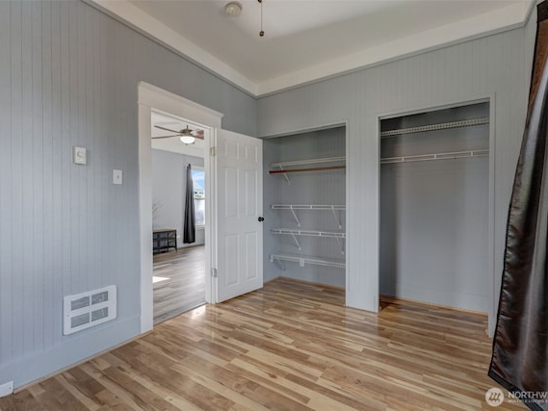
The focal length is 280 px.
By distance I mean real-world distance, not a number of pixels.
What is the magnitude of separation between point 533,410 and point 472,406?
0.88ft

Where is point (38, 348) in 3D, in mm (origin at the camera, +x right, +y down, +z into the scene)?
(-1577, 958, 1792)

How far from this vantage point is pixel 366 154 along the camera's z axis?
2.99m

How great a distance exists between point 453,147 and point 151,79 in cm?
314

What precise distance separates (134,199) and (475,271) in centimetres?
342

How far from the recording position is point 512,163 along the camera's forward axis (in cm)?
234

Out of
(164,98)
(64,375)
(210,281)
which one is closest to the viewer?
(64,375)

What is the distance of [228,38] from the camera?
2.75 meters

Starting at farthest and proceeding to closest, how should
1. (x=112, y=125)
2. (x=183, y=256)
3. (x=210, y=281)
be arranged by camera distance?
(x=183, y=256), (x=210, y=281), (x=112, y=125)

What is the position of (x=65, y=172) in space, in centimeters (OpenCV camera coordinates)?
(-148, -23, 191)

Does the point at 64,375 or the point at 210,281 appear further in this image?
the point at 210,281

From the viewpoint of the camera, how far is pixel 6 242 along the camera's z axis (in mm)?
1646

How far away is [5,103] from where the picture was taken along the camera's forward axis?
5.38ft

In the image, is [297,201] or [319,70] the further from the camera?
[297,201]

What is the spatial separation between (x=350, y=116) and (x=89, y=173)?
2.60 m

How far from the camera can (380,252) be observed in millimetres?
3451

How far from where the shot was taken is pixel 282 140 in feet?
13.9

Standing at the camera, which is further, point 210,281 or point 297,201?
point 297,201

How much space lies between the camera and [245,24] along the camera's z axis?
99.2 inches

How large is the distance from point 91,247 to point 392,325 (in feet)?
8.84

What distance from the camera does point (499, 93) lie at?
7.94 ft

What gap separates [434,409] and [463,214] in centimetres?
208

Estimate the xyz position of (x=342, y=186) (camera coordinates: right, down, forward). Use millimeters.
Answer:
(912, -258, 3744)
